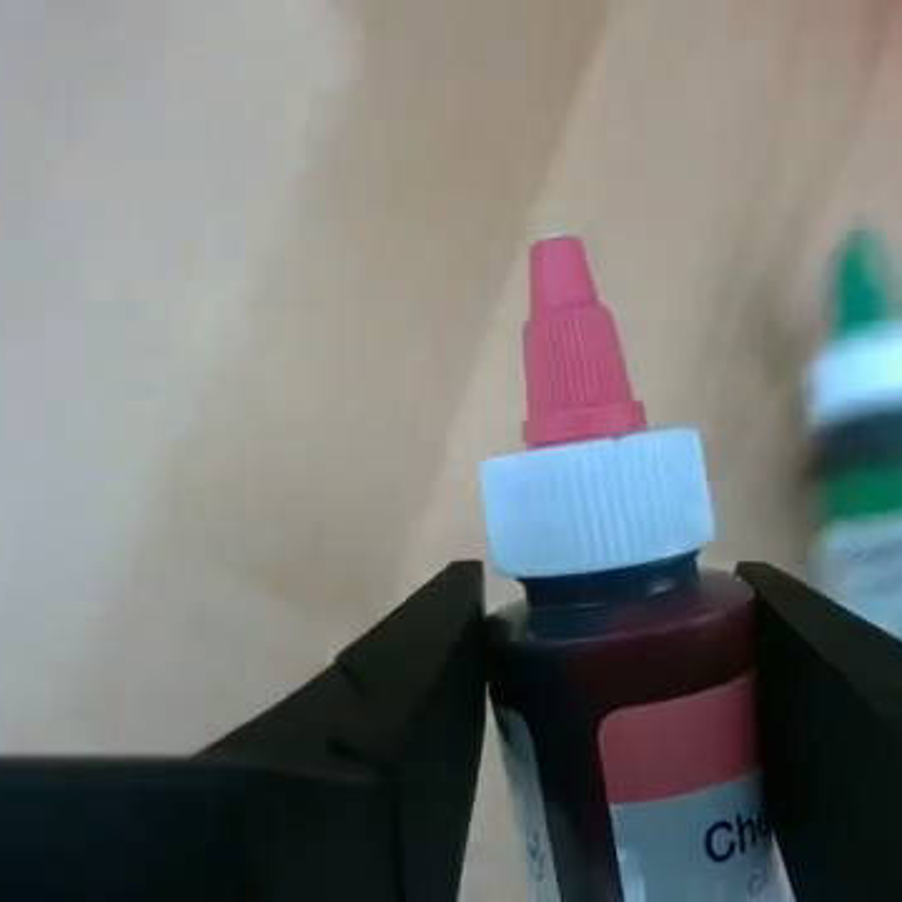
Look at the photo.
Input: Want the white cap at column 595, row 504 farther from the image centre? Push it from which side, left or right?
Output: Left.
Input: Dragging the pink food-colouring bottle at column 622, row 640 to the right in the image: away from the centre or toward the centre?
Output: Away from the centre.
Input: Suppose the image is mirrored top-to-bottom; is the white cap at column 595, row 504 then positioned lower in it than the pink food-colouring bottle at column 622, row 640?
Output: Yes.
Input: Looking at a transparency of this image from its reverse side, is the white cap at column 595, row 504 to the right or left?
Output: Left.
